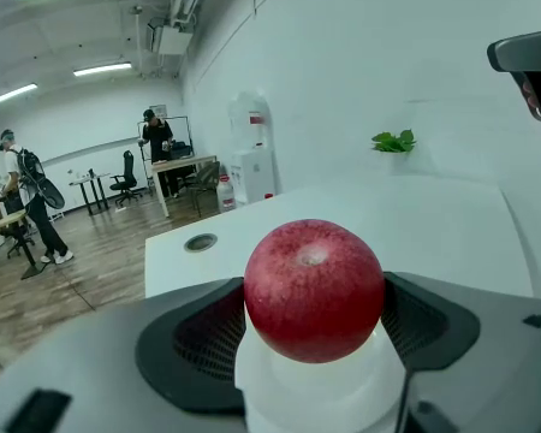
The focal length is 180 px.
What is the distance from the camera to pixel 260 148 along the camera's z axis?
4.767 ft

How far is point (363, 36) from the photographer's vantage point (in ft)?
1.74

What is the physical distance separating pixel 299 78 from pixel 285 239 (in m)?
1.26

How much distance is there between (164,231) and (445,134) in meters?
2.76

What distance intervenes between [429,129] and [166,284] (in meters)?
0.92

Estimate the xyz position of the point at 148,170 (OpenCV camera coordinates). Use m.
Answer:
(-2.930, -0.998, 3.976)

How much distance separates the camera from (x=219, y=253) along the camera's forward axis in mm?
336

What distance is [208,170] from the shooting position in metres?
2.64

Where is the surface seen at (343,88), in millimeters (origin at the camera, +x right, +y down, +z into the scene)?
(356, -665, 744)

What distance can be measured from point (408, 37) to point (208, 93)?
280.2 cm

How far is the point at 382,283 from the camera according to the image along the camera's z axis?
67mm

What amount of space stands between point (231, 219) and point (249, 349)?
31.7 centimetres

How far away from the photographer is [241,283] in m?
0.08

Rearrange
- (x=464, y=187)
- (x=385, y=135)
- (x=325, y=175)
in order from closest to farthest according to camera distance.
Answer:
(x=464, y=187), (x=385, y=135), (x=325, y=175)

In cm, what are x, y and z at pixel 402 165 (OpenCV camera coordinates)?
(54.7, -20.6, 61.1)

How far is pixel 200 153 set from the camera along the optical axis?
145.51 inches

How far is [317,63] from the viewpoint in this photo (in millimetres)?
801

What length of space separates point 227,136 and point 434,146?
2213 mm

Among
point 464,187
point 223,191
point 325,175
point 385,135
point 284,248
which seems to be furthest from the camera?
point 223,191

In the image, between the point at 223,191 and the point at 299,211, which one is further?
the point at 223,191

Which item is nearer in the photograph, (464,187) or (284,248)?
(284,248)

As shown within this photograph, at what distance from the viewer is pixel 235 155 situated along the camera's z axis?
1431 millimetres

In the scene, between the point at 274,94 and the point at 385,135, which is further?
the point at 274,94
